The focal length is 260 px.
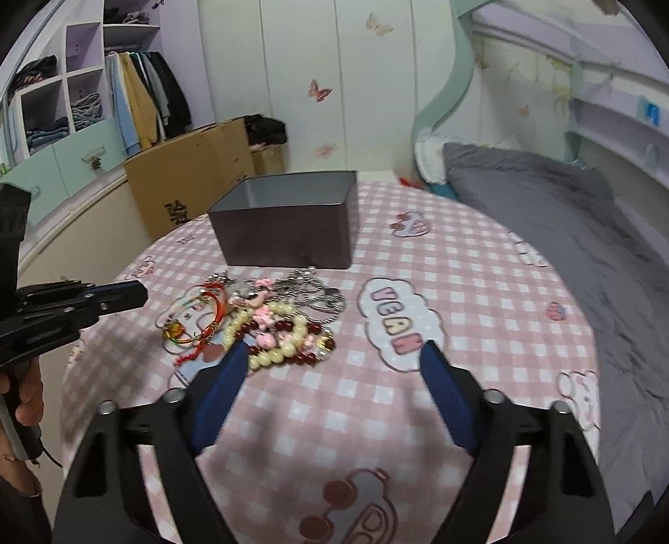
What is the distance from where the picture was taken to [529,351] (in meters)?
0.152

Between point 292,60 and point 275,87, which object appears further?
point 275,87

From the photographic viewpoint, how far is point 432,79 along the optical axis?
1.041 m

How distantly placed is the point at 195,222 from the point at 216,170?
48.1 centimetres

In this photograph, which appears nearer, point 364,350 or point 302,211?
point 364,350

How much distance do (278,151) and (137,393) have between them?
4.578 ft

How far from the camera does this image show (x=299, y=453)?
0.405 ft

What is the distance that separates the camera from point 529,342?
15.8cm

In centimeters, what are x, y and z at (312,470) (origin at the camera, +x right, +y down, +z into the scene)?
(-1.2, 10.9, 11.5)

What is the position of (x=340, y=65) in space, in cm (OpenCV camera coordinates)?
(3.4, -105.5, 104.8)

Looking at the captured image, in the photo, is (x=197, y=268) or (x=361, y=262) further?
(x=197, y=268)

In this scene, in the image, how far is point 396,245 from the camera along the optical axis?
0.272 m

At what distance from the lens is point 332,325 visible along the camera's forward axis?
198 mm

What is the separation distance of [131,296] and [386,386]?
188 mm

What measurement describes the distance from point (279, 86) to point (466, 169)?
103.1 centimetres

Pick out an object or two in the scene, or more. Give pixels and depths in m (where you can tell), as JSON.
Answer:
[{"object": "box", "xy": [287, 222], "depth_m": 0.227}, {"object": "grey bed", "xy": [567, 235]}]

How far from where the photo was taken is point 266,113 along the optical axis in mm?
1230

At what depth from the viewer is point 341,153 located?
4.505 ft
